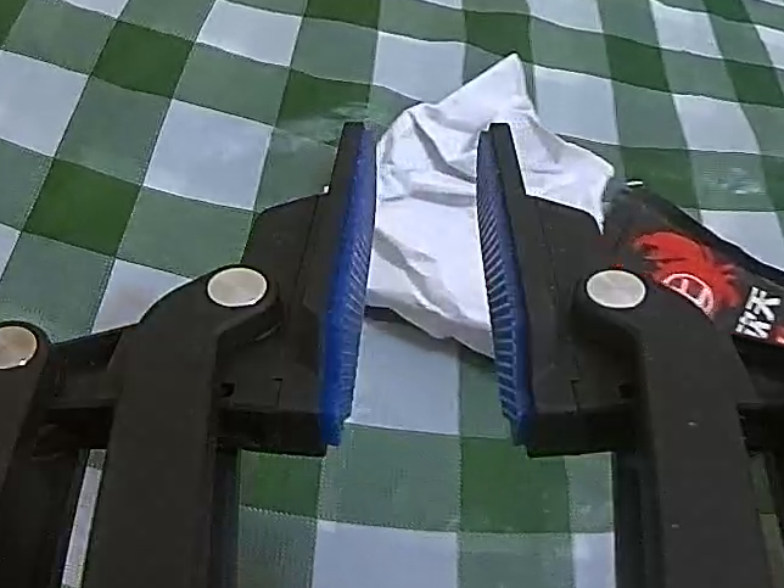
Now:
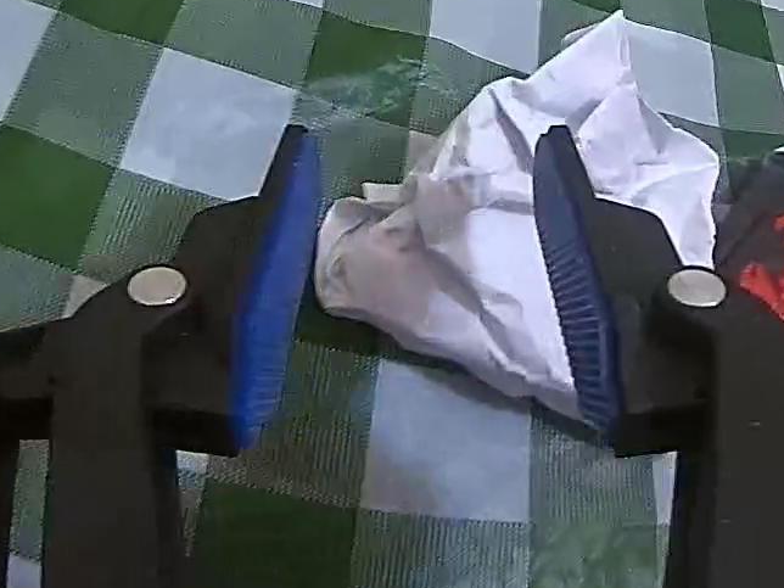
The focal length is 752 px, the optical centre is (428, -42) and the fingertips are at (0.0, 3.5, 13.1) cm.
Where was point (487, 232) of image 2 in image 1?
[409, 214]
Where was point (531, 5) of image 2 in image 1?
[454, 57]
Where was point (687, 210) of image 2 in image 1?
[594, 211]
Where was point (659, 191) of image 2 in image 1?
[562, 194]
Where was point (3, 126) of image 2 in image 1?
[53, 159]
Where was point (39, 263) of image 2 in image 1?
[89, 254]
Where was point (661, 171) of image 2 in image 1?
[560, 178]
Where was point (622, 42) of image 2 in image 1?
[518, 78]
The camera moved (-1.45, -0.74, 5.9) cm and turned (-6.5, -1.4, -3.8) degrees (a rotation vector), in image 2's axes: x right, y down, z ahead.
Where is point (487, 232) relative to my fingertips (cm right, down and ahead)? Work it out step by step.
In image 1: (409, 214)
Lens distortion: small
Without the rotation = (409, 214) rotated by (6.5, 1.4, 3.8) degrees = (414, 121)
Disparity in y = 121 − 232 = -111 px
Pixels from centre = 121 − (-42) = 163 px
Depth = (focal length × move down − pixels from centre × move ahead) / disparity = (752 × (-0.74) − 163 × 5.9) / (-111) = (-556.48 − 961.7) / (-111) = -1518.18 / (-111) = 13.7 cm
Right of the camera ≈ 1.1 cm
Down from the camera ≈ 5.2 cm
From the fingertips = (right, down, depth) − fingertips = (1.1, 5.2, 13.7) − (0.0, 3.5, 13.1) = (1.1, 1.7, 0.6) cm
Between the fingers? no
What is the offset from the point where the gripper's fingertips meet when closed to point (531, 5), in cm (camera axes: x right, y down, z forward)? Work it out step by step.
In image 1: (454, 57)
Lens distortion: small
Without the rotation = (454, 57) rotated by (6.5, 1.4, 3.8) degrees = (468, -27)
Disparity in x = 468 − 531 = -63 px
Pixels from centre = 468 − 428 = 40 px
Depth = (focal length × move right − pixels from centre × move ahead) / disparity = (752 × (-1.45) − 40 × 5.9) / (-63) = (-1090.4 − 236) / (-63) = -1326.4 / (-63) = 21.1 cm
Right of the camera = (x − centre x) × depth / focal length = (531 − 428) × 21.1 / 752 = 2.9 cm
Down from the camera = (y − centre y) × depth / focal length = (5 − (-42)) × 21.1 / 752 = 1.3 cm
From the fingertips = (right, down, depth) − fingertips = (2.9, 1.3, 21.1) − (0.0, 3.5, 13.1) = (2.9, -2.2, 8.0) cm
Between the fingers? no
